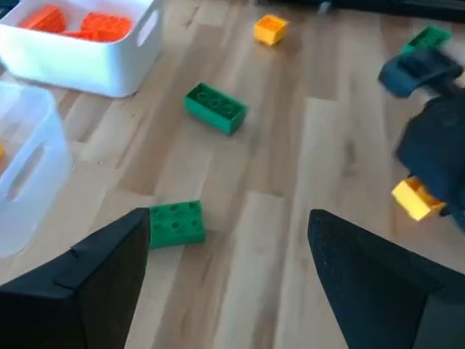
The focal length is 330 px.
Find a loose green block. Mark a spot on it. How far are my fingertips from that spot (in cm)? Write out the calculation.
Where the fingertips would meet: at (235, 226), depth ~ 11.0 cm
Loose green block: at (175, 225), depth ~ 28.0 cm
Forward = object depth - fingertip depth = 28.0 - 11.0 = 17.0 cm
Right of the fingertips ~ -3.5 cm
Down from the fingertips ~ 2.9 cm
Distance = sqrt(forward**2 + right**2 + down**2) = sqrt(17.0**2 + (-3.5)**2 + 2.9**2) = 17.6 cm
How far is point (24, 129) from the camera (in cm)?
36.1
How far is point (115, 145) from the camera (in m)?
0.353
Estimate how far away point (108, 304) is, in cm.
7.2
